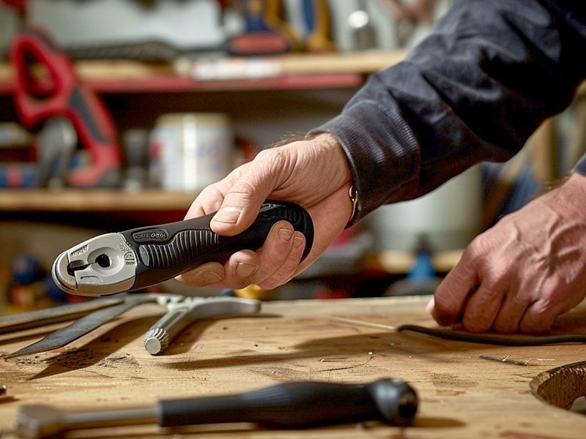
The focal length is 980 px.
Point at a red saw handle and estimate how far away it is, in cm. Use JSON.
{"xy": [63, 103], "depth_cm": 132.4}
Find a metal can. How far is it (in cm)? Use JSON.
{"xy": [193, 149], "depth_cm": 129.8}
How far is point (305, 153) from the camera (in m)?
0.722
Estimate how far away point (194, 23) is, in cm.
150.5
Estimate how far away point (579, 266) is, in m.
0.746
